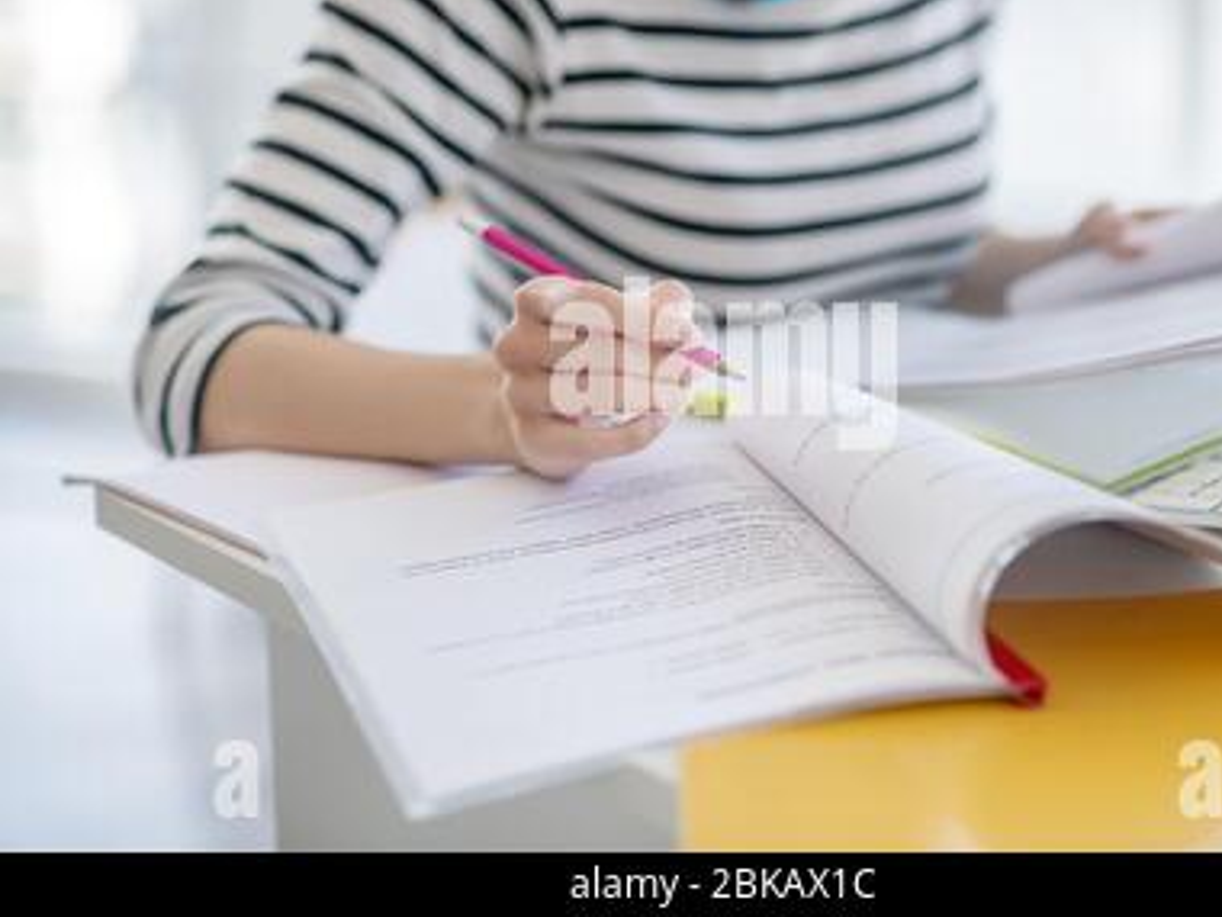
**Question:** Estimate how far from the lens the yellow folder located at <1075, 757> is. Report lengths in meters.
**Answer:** approximately 1.098 m

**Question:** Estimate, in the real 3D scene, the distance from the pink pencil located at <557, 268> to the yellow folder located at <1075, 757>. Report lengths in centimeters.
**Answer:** approximately 38.5 cm

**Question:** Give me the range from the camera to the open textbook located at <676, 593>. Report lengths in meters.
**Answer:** approximately 1.201 m

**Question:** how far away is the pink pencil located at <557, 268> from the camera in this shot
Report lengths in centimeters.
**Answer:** approximately 136.9 cm

